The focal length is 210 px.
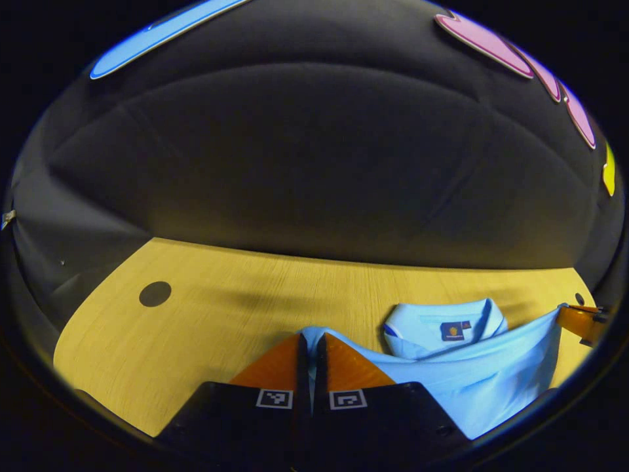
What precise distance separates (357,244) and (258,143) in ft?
0.58

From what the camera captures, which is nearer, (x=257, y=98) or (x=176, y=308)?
(x=257, y=98)

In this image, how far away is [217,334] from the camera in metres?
0.18

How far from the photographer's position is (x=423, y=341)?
17.4 centimetres

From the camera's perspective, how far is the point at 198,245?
0.32 m

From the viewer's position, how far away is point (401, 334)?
7.04 inches

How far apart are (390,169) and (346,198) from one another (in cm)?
5.7

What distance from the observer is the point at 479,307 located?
0.20 meters

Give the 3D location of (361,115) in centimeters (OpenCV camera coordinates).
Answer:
(3.8, -11.0, 14.0)

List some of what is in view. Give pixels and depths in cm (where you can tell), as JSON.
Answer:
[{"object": "shirt", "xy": [472, 376]}, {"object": "table", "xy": [210, 328], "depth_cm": 18.7}]

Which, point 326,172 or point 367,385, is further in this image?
point 326,172

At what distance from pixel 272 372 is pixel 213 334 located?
13.4cm

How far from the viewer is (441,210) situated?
20.0cm

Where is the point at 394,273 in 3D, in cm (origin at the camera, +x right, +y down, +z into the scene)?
(11.2, 5.9, 27.2)

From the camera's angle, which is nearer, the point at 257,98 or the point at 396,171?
the point at 257,98

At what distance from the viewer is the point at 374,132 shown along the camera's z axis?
0.15 meters

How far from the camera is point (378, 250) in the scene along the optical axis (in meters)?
0.27

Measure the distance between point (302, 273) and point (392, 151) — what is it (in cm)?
19.8
